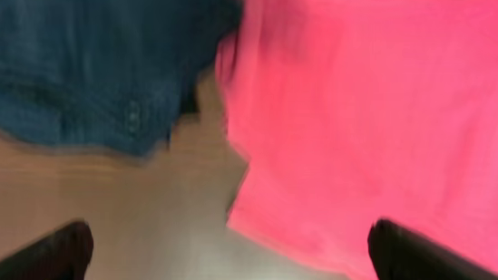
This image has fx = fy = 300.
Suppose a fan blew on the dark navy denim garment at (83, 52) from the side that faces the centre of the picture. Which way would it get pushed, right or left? left
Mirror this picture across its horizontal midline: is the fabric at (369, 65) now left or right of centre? right
